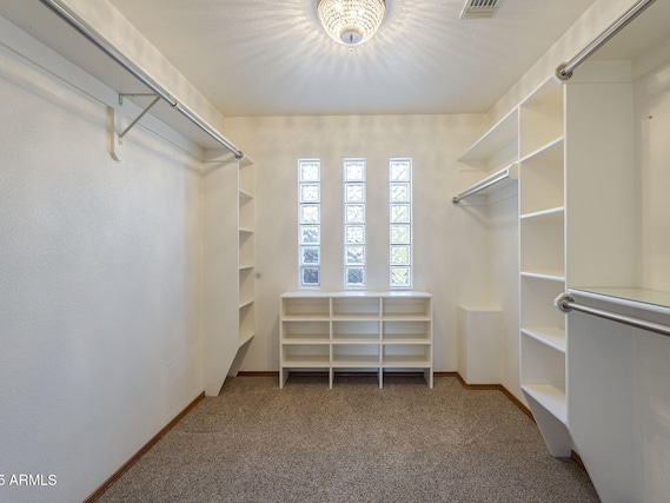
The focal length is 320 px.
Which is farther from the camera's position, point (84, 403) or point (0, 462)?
point (84, 403)

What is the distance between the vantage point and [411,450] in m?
2.00

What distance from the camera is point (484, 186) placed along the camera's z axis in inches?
97.8

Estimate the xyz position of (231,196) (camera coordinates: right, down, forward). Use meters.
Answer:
(-0.92, -0.49, 2.90)

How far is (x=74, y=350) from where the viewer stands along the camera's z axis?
1555 millimetres

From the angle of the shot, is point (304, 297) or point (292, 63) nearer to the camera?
point (292, 63)

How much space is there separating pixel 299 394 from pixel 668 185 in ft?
9.14

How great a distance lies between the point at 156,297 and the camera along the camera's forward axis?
2.20 meters

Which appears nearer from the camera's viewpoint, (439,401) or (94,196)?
(94,196)

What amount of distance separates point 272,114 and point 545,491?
3.52 metres

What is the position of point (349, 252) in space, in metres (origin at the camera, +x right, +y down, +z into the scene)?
(0.15, 0.01, 3.29)

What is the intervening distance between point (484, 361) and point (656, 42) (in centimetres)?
244

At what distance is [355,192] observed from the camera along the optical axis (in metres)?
3.30

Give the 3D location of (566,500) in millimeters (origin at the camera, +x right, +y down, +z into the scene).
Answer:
(1187, 1269, 1578)

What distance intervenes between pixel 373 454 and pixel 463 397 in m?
1.12

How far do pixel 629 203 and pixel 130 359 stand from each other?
2796 mm

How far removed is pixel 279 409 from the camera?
2.56 m

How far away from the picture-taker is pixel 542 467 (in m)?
1.81

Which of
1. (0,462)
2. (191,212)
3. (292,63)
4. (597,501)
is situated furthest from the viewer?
(191,212)

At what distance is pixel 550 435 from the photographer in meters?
1.88

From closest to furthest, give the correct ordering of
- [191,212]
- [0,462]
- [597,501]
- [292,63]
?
[0,462], [597,501], [292,63], [191,212]

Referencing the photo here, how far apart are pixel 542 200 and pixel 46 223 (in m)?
2.52

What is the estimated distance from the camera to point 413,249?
3200mm
